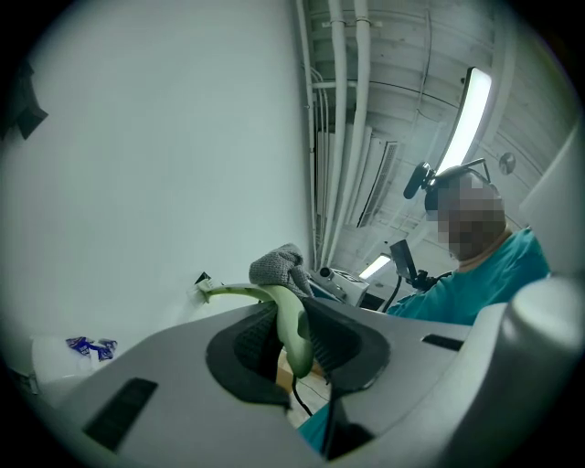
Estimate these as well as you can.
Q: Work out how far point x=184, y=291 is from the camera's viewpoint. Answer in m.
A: 0.610 m.
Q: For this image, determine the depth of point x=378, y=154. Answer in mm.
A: 1081 mm.
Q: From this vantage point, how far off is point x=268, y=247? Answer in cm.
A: 130.0 cm.
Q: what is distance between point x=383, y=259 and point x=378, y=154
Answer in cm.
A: 160.7 cm.
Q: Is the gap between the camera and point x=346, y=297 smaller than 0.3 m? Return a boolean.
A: True
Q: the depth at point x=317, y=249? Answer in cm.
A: 286.2 cm.
